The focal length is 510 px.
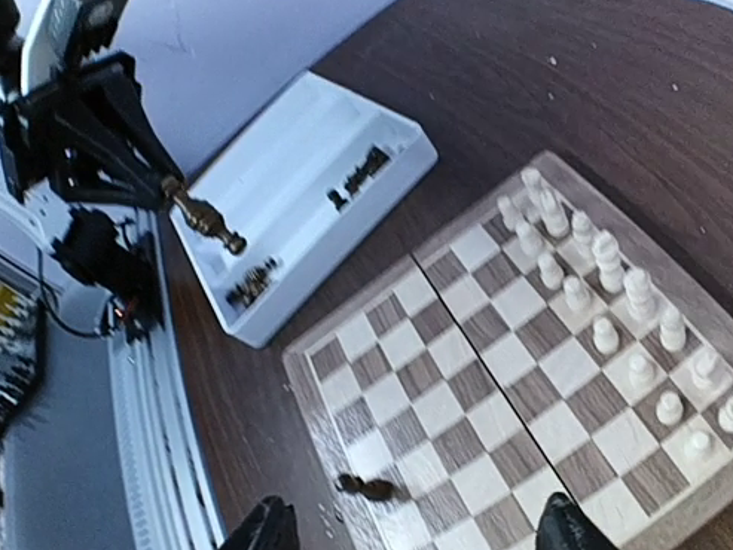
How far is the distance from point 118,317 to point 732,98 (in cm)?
76.9

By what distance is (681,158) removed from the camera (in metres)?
0.34

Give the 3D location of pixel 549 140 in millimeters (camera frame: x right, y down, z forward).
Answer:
(163, -120, 421)

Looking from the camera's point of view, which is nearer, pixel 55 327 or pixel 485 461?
pixel 485 461

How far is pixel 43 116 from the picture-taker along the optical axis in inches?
8.75

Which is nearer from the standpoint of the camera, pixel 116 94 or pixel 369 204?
pixel 116 94

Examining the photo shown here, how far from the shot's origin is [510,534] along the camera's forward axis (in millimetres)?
265

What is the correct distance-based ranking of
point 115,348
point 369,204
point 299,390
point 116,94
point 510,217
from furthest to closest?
point 115,348 → point 369,204 → point 299,390 → point 510,217 → point 116,94

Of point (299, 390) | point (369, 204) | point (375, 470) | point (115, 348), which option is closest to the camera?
point (375, 470)

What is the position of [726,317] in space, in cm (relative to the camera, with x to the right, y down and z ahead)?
(21.7, 2.9, 25.2)

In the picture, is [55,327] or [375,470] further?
[55,327]

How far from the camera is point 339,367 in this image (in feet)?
1.29

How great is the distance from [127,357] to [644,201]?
61.9 cm

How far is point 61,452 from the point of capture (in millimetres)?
608

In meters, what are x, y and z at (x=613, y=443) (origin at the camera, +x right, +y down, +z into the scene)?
(0.141, 0.100, 0.259)

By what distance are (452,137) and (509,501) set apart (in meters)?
0.35

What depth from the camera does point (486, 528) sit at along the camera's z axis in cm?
27.4

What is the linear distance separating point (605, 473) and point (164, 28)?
76.5cm

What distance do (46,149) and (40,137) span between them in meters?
0.01

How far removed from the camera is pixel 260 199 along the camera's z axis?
0.60 metres

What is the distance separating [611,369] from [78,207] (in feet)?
2.00

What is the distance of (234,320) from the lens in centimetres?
49.9

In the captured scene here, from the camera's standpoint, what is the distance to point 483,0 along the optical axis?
58.9 centimetres
